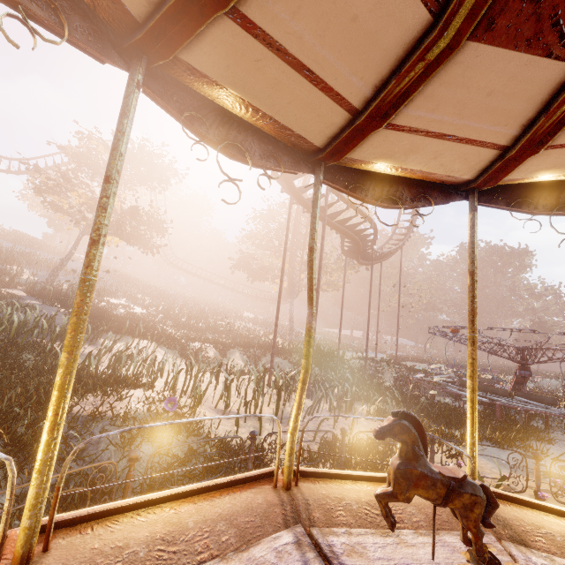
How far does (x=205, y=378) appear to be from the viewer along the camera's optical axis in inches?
443

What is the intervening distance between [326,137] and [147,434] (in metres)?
6.45

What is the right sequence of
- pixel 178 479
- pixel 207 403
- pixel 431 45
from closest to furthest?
pixel 431 45 < pixel 178 479 < pixel 207 403

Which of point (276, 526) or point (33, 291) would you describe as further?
point (33, 291)

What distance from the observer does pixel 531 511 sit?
281cm

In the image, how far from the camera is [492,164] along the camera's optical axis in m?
2.88

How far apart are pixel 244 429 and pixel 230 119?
7128 mm

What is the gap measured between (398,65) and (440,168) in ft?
4.68

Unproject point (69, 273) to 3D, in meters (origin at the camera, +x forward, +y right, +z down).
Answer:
(33.06, -24.95, -1.08)

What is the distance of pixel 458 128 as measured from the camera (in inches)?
95.7

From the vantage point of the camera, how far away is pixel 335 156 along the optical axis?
299 cm

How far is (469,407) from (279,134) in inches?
139

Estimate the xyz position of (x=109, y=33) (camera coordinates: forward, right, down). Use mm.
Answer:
(2127, -1306, -1871)

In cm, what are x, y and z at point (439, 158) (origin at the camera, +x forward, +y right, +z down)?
(289, 160, -127)

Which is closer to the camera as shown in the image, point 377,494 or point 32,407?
point 377,494

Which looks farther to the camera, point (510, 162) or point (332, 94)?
point (510, 162)

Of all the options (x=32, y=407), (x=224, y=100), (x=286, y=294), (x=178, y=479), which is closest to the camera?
(x=224, y=100)

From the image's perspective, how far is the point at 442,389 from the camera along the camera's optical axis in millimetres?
14641

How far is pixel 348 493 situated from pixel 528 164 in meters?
3.71

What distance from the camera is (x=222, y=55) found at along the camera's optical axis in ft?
6.74

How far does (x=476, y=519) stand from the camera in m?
2.08

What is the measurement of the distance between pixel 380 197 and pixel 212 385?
9.37m

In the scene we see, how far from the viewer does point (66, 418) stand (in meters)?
5.89
